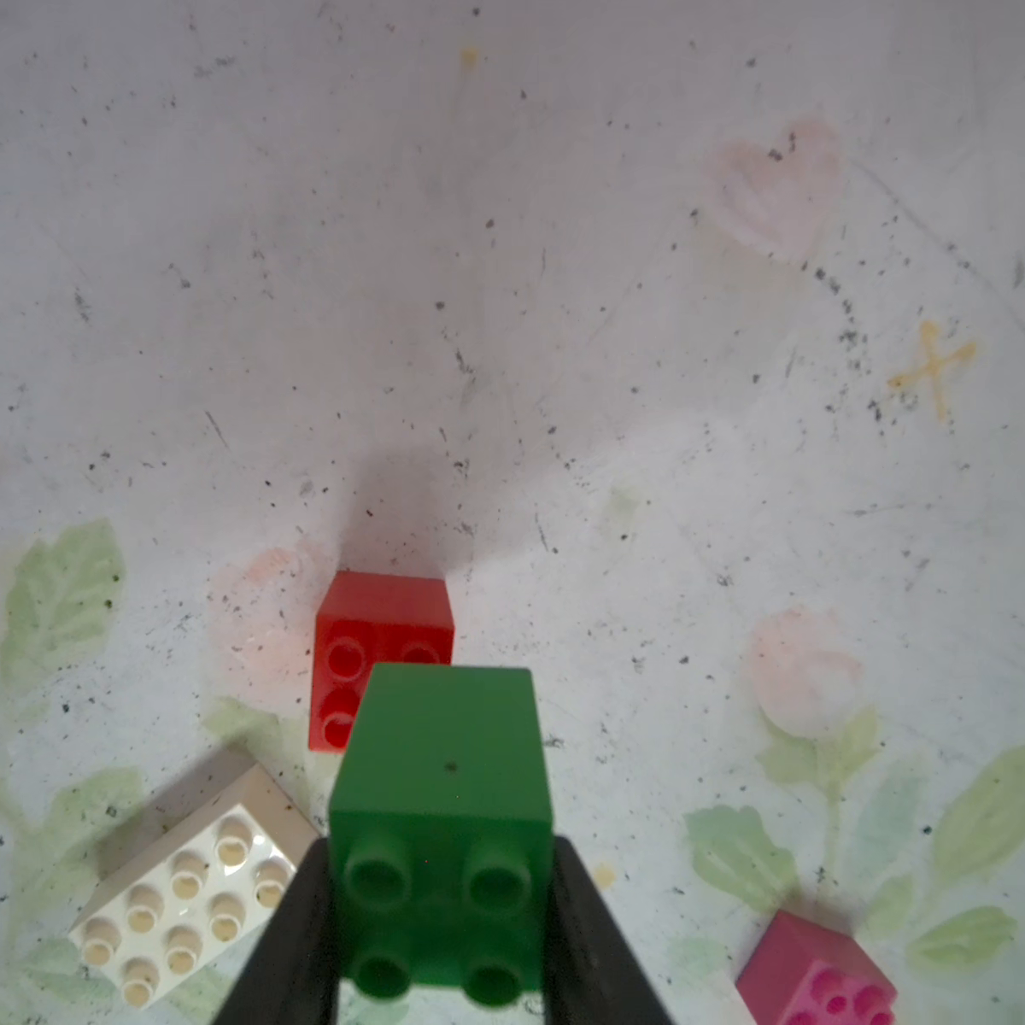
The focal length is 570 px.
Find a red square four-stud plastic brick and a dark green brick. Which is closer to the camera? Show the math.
Red square four-stud plastic brick: pixel (812, 980), depth ~ 17.9 cm
Dark green brick: pixel (442, 817), depth ~ 7.9 cm
Comparison: 7.9 < 17.9
Closer to the camera: dark green brick
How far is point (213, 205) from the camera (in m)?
0.147
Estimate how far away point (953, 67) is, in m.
0.149
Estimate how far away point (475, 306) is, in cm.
15.4
